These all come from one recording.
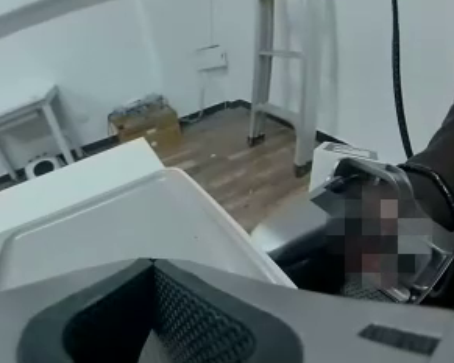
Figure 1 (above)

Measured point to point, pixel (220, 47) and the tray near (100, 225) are 2.20 m apart.
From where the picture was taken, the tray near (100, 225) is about 0.26 m away.
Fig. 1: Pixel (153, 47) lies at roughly 1.80 m from the camera.
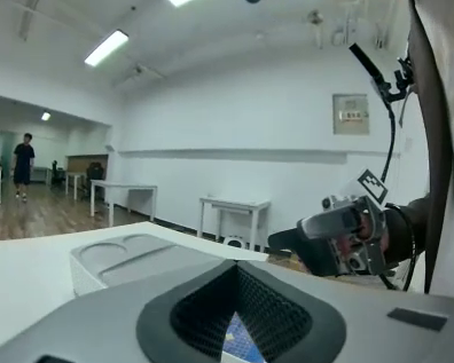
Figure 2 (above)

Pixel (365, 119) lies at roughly 1.69 m from the camera.
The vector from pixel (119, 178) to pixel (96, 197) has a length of 1.23 m.
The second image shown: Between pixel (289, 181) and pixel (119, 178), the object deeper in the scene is pixel (119, 178).
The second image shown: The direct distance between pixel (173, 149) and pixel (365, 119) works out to 2.93 m.
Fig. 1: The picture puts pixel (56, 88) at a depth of 1.56 m.
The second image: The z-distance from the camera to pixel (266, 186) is 2.34 m.
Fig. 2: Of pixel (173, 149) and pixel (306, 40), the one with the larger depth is pixel (173, 149).
